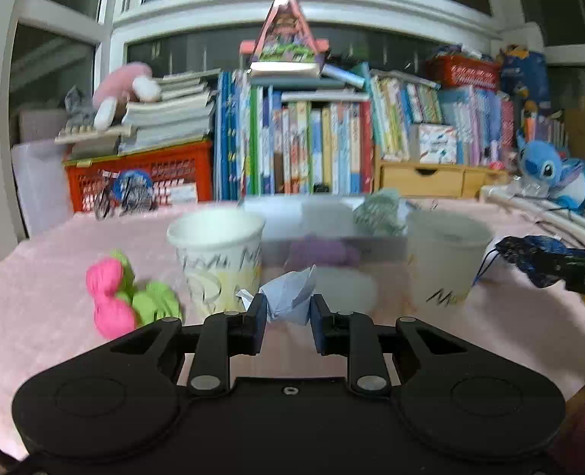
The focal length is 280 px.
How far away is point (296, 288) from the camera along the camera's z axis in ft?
0.444

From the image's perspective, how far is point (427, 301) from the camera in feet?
0.657

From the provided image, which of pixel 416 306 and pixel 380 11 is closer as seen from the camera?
pixel 416 306

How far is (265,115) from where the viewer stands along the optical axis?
57.6cm

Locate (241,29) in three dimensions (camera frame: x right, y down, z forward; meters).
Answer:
(-0.156, -0.642, 0.696)

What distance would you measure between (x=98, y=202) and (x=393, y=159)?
69.4 cm

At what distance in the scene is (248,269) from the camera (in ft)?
0.647

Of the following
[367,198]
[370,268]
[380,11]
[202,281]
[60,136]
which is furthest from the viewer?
[380,11]

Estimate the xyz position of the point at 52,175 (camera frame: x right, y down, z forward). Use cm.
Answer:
(-54.7, -13.9, 46.1)

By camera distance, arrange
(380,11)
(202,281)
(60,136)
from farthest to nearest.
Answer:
(380,11) > (60,136) > (202,281)

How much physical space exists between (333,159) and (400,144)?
0.624 feet

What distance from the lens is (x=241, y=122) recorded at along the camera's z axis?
1.831 feet

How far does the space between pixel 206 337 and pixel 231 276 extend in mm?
111

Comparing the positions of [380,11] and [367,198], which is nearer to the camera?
[367,198]

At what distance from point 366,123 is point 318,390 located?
2.077 ft

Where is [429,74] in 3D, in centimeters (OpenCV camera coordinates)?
(43.4, -51.3, 71.1)

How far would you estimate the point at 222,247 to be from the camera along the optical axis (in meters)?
0.178

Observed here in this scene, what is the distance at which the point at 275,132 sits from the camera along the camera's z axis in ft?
1.954

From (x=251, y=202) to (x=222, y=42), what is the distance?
598mm

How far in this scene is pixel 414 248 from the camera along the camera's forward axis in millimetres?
197

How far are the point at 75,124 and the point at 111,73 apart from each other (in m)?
0.148

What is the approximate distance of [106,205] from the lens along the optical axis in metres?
0.524
